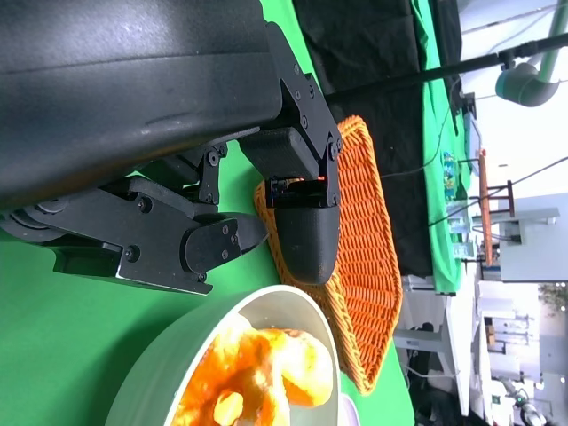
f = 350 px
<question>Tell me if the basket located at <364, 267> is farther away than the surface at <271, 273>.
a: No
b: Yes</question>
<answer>b</answer>
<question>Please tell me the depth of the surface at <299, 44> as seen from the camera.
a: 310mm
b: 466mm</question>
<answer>b</answer>
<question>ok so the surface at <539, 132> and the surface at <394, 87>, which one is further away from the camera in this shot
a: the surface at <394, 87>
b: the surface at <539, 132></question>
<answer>b</answer>
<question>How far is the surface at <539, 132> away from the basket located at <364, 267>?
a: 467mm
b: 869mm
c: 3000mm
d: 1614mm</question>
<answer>d</answer>
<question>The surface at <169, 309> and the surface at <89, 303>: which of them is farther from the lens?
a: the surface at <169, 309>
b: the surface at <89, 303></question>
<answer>a</answer>
